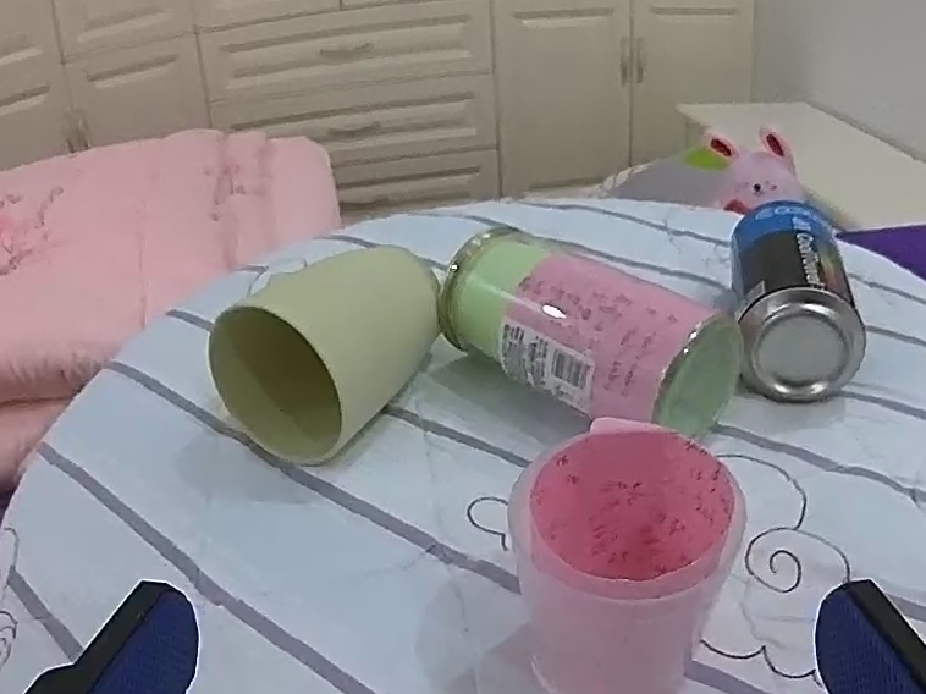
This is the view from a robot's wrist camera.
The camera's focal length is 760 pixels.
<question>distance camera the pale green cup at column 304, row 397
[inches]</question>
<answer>About 14.2in</answer>
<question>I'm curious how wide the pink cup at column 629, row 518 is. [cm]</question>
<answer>About 5.9cm</answer>
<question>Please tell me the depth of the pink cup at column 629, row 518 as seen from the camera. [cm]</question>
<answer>About 23.1cm</answer>
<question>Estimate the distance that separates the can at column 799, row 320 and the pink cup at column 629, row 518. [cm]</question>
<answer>About 14.8cm</answer>
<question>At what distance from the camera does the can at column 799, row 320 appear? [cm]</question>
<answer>About 32.1cm</answer>
